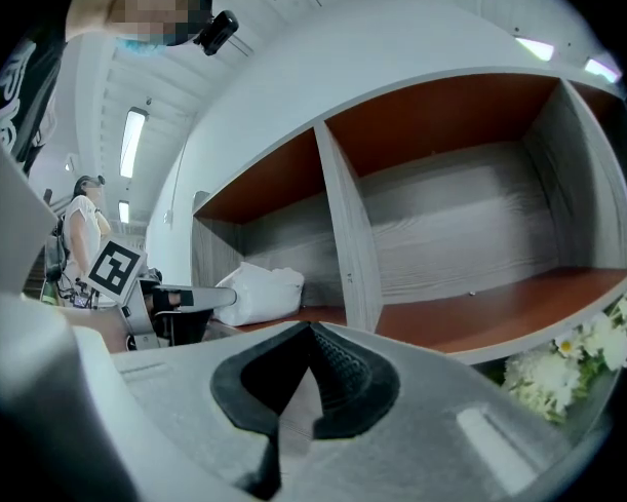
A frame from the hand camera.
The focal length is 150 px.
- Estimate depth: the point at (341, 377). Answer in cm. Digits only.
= 7.2
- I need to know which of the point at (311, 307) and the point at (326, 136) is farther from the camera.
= point at (311, 307)
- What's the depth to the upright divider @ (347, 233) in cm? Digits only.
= 10.8
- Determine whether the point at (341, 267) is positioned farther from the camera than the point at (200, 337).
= no
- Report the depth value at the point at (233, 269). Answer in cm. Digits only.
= 34.1
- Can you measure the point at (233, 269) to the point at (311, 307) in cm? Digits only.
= 20.8
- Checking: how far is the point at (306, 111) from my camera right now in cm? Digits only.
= 30.1
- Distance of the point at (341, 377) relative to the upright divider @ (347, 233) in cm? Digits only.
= 9.1
